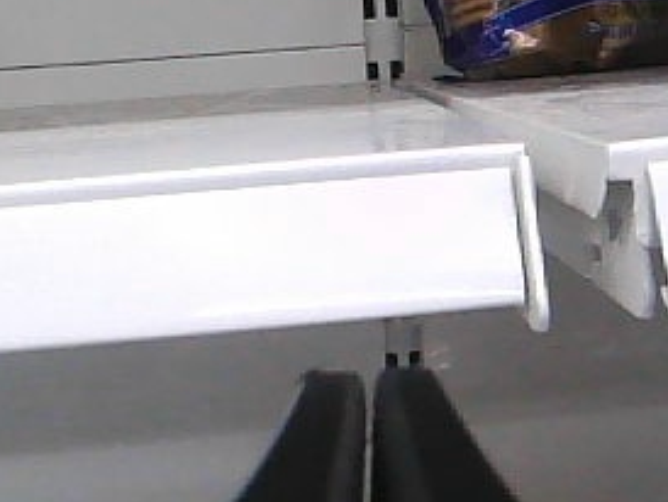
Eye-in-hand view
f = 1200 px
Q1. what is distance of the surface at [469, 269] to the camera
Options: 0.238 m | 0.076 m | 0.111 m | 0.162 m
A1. 0.238 m

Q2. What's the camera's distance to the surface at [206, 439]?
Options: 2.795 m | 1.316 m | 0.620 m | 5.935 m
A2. 0.620 m

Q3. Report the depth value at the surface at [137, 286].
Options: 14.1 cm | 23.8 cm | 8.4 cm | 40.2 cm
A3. 23.8 cm

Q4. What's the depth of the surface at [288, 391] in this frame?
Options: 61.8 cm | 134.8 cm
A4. 61.8 cm

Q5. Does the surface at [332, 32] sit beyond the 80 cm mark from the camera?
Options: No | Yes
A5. No

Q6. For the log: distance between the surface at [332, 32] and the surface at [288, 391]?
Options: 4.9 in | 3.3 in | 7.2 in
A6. 7.2 in

